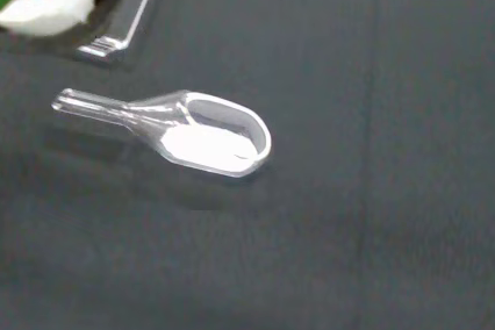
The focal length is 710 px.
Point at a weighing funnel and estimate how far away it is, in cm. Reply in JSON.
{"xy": [183, 131], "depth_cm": 35.2}
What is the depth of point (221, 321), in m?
0.313
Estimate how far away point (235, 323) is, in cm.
31.4
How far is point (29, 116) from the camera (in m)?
0.350
